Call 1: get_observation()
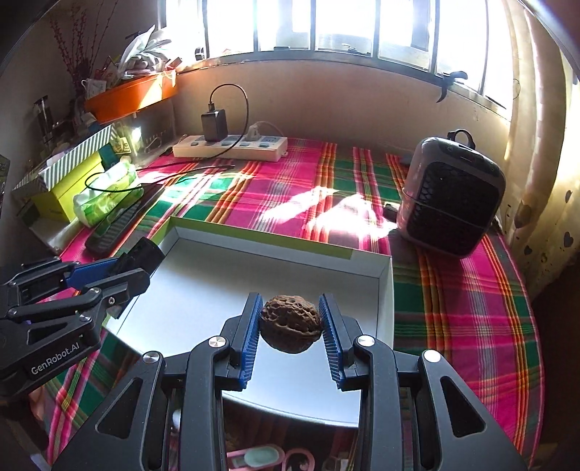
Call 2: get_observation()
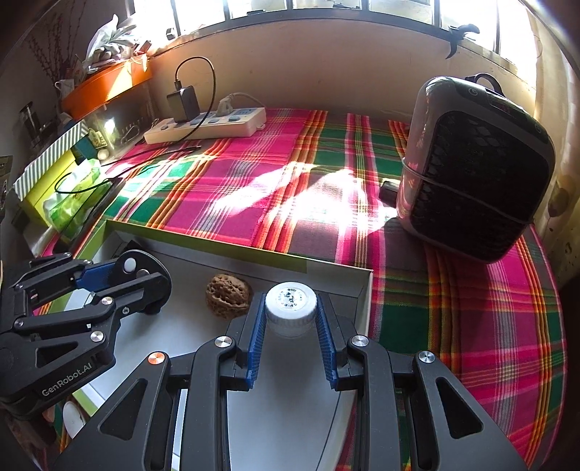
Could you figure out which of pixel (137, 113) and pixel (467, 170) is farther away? Pixel (137, 113), it's more distant.
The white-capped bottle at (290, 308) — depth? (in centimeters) Around 10.7 cm.
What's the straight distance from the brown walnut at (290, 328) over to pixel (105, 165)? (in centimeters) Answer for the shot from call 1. Estimated: 64.2 cm.
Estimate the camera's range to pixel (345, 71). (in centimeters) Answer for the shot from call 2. Somewhere near 31.7 cm.
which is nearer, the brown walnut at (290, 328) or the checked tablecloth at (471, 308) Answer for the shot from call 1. Looks like the brown walnut.
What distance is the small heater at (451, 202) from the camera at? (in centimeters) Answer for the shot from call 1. Approximately 18.5 cm.
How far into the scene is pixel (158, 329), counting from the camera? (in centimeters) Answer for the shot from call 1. About 17.3 cm from the camera.
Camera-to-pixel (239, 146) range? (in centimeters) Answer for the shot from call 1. Estimated at 39.5 cm.
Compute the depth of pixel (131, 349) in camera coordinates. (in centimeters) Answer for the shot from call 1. 15.7 cm or so.
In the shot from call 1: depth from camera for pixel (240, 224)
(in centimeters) Approximately 27.2 cm.
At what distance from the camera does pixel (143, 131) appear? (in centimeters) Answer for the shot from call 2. Its depth is about 43.9 cm.
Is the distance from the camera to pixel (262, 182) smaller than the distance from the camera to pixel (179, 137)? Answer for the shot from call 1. Yes
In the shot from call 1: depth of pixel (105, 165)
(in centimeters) Its depth is about 42.3 cm.
